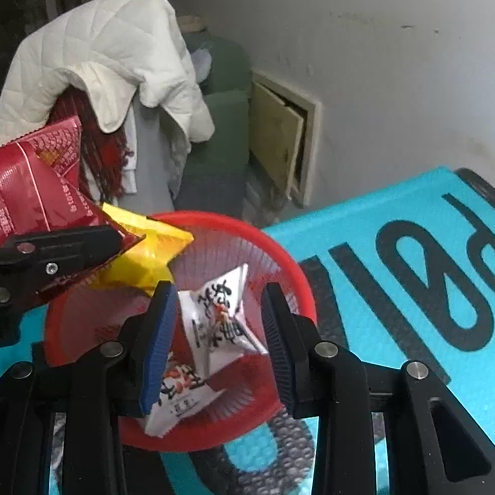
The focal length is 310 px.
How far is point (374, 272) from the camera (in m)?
0.258
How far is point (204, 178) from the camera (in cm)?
110.8
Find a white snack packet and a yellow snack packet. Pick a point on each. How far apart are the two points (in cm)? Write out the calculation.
White snack packet: at (221, 314), depth ~ 20.8 cm
Yellow snack packet: at (146, 254), depth ~ 21.2 cm
Difference in the image plane ~ 6.7 cm
Depth difference = 21.2 - 20.8 = 0.4 cm
Distance = sqrt(difference in the image plane**2 + depth difference**2) = sqrt(6.7**2 + 0.4**2) = 6.7 cm
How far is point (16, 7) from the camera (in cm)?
215.7
